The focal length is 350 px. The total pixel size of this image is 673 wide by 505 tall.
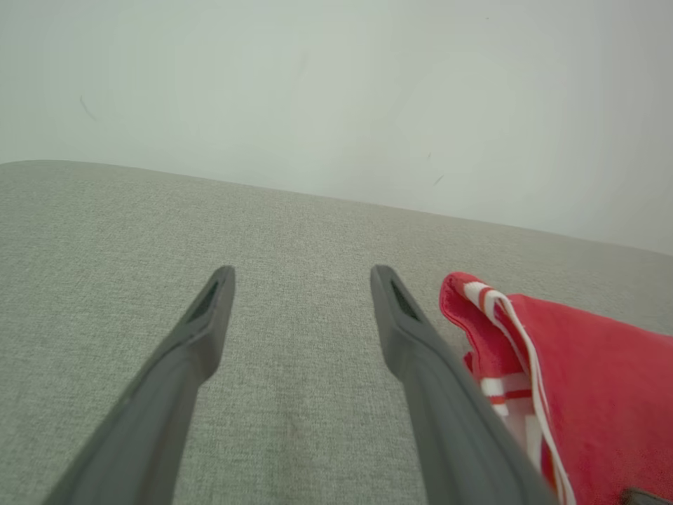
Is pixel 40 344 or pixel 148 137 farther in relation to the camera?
pixel 148 137

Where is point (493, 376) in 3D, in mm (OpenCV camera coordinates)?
(65, 52, 151)

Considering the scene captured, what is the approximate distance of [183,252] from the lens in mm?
238

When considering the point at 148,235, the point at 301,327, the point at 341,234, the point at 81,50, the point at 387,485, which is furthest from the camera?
the point at 81,50

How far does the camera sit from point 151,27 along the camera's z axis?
0.39 m

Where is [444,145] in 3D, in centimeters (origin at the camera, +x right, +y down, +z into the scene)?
(16.2, -16.3, 53.7)

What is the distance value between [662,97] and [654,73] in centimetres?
4.5

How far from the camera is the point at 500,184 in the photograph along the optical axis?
58.5cm

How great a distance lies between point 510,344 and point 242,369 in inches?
4.94

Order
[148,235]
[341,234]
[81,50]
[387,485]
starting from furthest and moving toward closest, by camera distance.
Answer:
[81,50]
[341,234]
[148,235]
[387,485]

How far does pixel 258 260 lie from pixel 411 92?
370 mm

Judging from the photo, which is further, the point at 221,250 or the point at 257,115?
the point at 257,115

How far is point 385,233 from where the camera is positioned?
0.34m

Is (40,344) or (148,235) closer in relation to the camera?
(40,344)

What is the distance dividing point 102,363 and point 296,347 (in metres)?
0.10

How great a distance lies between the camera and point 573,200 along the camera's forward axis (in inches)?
24.39

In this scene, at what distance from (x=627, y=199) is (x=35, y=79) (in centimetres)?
94.8

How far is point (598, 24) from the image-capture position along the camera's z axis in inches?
18.70

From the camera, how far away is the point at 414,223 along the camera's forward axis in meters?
0.38

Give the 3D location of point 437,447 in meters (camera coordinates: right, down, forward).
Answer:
(0.018, 0.036, 0.065)

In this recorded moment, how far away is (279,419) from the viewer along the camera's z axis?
160 millimetres

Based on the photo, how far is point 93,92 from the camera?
0.42 m

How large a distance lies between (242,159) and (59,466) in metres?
0.44
